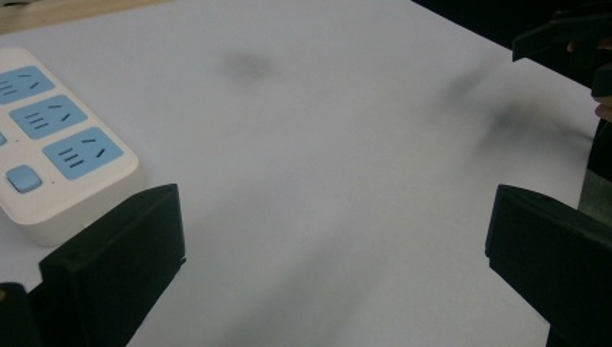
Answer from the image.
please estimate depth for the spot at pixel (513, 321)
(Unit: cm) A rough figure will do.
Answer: About 22 centimeters.
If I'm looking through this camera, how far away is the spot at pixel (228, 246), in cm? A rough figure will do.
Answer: About 21 centimeters.
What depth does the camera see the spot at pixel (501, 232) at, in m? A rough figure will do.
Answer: About 0.08 meters.
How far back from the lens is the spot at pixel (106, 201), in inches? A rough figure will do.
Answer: About 8 inches.
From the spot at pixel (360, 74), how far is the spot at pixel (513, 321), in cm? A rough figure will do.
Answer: About 28 centimeters.
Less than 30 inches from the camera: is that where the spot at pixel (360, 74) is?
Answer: Yes.
